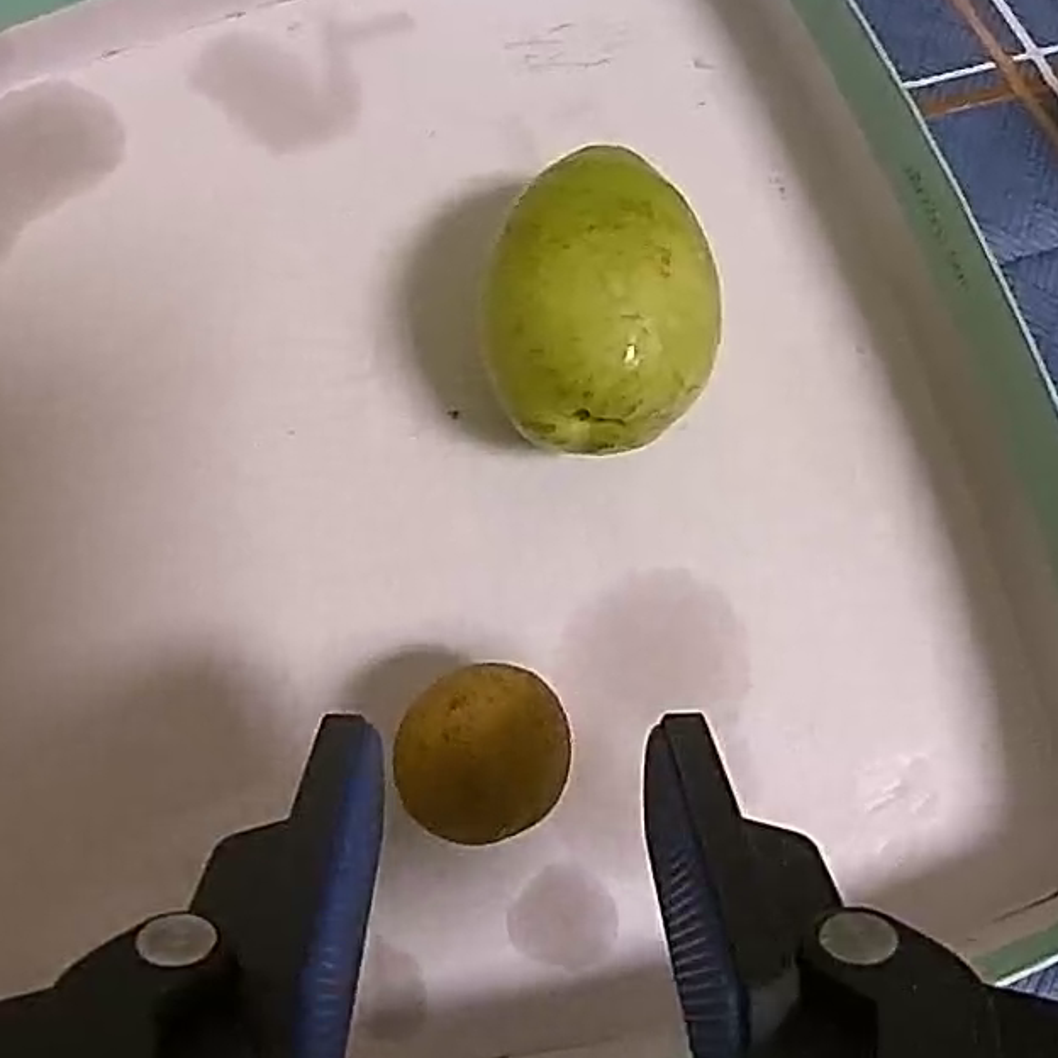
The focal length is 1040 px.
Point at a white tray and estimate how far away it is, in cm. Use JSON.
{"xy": [70, 304], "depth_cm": 19.5}
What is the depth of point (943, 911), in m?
0.15
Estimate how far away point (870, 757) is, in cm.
15.6
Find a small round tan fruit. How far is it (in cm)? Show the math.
Position in the image: (485, 748)
Edges: (482, 663), (482, 843)
Span in pixels = 843 − 663 = 180 px
Real span ≈ 2.6 cm
Depth = focal length × real span ÷ span in pixels = 1040 × 2.6 ÷ 180 = 15.0 cm
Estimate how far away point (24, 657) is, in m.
0.17
